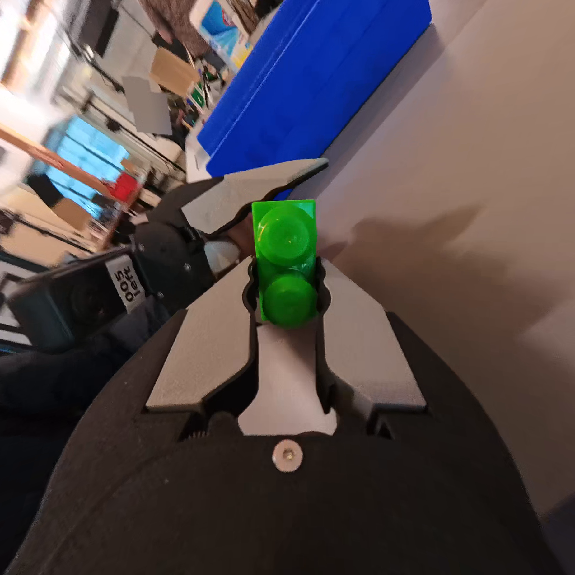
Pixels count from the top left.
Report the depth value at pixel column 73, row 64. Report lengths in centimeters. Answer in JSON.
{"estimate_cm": 429.1}

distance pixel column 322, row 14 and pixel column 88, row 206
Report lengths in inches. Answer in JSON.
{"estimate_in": 227.7}

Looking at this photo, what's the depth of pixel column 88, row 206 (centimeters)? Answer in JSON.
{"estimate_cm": 453.1}

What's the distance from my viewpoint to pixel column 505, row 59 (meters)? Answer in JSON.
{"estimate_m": 0.181}

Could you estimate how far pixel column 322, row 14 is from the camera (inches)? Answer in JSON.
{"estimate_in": 8.7}

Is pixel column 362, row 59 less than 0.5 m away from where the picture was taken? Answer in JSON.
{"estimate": true}

